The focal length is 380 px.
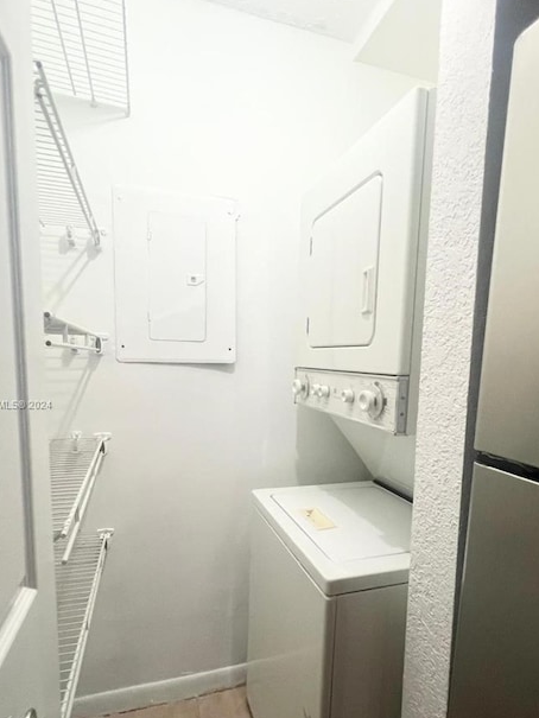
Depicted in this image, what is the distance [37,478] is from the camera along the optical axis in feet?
2.33

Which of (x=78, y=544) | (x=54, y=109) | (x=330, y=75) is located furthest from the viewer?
(x=330, y=75)

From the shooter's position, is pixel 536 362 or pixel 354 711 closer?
pixel 536 362

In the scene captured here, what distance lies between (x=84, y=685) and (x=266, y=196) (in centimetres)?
235

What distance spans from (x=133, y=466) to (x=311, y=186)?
4.83 feet

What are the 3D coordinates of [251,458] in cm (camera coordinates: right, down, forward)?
(-9, 50, 180)

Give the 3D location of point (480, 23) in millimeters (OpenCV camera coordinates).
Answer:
(425, -663, 851)

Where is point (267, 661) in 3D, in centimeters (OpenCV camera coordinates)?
(-1, 116, 131)

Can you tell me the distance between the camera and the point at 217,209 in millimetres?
1757

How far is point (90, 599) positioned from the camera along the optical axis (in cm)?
118

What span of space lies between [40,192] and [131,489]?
122cm

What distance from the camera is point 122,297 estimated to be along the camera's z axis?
5.40 ft

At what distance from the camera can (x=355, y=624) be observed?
3.12 feet

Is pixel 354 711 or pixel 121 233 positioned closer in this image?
pixel 354 711

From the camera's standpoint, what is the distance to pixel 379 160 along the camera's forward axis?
1.22m

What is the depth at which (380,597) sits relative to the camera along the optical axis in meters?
0.98

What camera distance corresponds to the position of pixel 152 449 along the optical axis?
5.50 ft

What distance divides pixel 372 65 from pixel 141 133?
111 centimetres

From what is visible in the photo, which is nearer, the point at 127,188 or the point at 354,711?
the point at 354,711

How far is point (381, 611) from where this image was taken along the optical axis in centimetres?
98

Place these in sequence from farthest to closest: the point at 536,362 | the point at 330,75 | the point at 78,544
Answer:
the point at 330,75
the point at 78,544
the point at 536,362

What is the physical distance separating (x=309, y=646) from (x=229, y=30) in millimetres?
2339

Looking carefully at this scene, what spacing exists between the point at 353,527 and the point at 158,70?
76.4 inches
